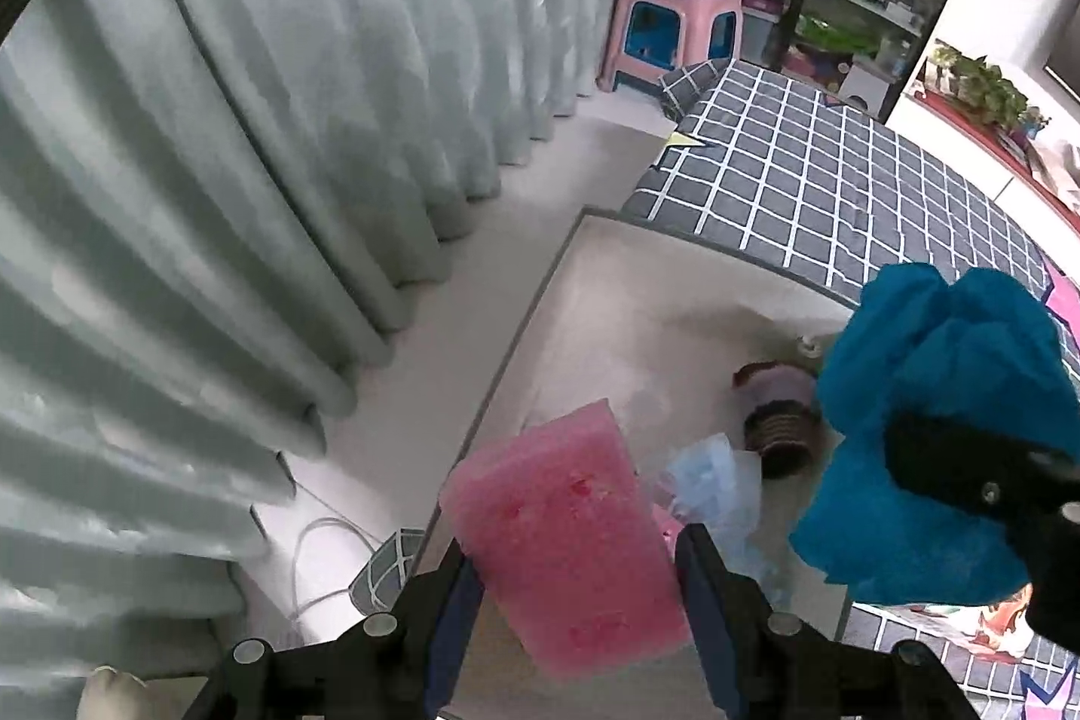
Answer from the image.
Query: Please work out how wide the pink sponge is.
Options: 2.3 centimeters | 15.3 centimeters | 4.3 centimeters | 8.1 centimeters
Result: 4.3 centimeters
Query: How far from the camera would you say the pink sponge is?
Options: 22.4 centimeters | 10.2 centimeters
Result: 10.2 centimeters
